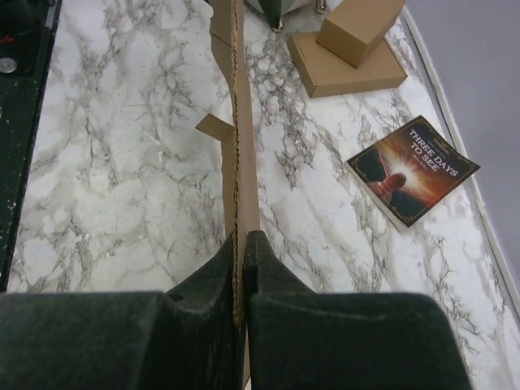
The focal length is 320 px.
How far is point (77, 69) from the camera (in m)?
0.521
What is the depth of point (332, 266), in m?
0.467
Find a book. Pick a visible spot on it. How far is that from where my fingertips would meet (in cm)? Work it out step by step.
Where the fingertips would meet: at (246, 235), depth: about 14.9 cm
Book: at (410, 168), depth: about 55.2 cm
Forward = object depth - fingertip depth = 55.2 - 14.9 = 40.3 cm
Right of the fingertips: about 26.5 cm
Down from the fingertips: about -6.7 cm
Straight-line distance = sqrt(forward^2 + right^2 + down^2) = sqrt(40.3^2 + 26.5^2 + (-6.7)^2) = 48.7 cm
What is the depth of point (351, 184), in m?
0.530
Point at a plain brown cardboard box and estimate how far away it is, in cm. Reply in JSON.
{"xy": [353, 30], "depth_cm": 55.6}
